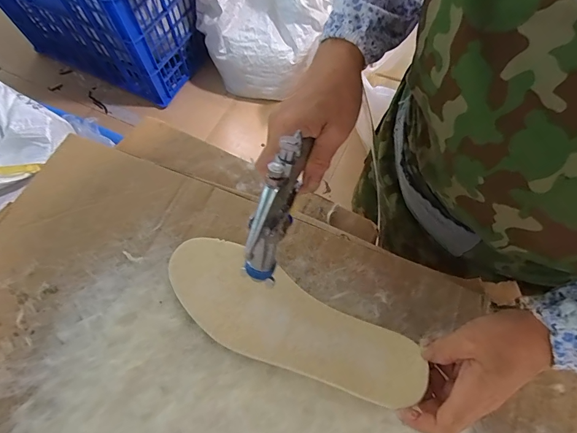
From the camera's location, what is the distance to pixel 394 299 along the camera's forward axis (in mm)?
379

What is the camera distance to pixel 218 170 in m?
0.474

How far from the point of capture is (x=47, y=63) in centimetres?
146.4

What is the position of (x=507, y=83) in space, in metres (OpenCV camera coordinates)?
(0.126, -0.077, 0.202)

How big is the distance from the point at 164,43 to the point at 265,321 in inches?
48.24

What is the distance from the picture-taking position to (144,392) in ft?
1.110

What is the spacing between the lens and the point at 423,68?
265 millimetres

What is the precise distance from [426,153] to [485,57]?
0.407 feet

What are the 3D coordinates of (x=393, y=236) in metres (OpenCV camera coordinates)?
(0.154, 0.029, 0.520)

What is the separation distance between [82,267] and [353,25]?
363mm

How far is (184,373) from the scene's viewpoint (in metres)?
0.345

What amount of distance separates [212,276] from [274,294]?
0.067 meters

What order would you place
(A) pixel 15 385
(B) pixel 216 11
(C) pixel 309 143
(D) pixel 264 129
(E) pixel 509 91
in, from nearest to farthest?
(E) pixel 509 91, (C) pixel 309 143, (A) pixel 15 385, (B) pixel 216 11, (D) pixel 264 129

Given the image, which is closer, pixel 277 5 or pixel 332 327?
pixel 332 327

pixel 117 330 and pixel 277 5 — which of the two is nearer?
pixel 117 330

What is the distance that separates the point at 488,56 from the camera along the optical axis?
204 mm

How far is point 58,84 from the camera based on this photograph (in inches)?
56.82

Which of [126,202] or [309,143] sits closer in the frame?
[309,143]

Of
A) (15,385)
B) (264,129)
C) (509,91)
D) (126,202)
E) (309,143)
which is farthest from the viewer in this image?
(264,129)

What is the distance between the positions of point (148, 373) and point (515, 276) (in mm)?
388

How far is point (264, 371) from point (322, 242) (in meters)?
0.146

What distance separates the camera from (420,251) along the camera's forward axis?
0.470 m

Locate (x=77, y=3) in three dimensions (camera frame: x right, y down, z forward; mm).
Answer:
(-645, -651, 1079)
